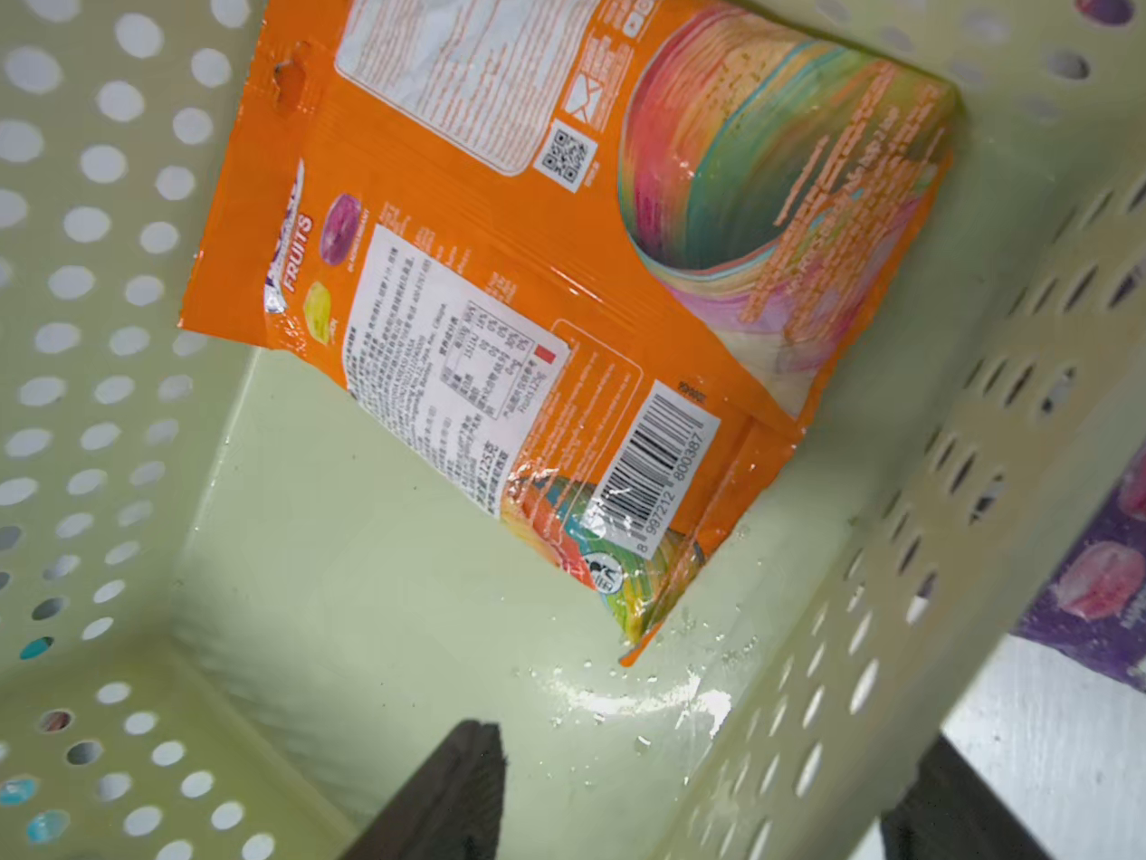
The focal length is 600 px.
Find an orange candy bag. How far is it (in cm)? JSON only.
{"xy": [572, 205], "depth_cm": 13.8}
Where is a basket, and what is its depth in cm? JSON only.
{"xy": [167, 609], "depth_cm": 23.1}
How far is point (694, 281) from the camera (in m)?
0.13
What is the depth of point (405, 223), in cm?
15.2
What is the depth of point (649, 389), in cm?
13.5
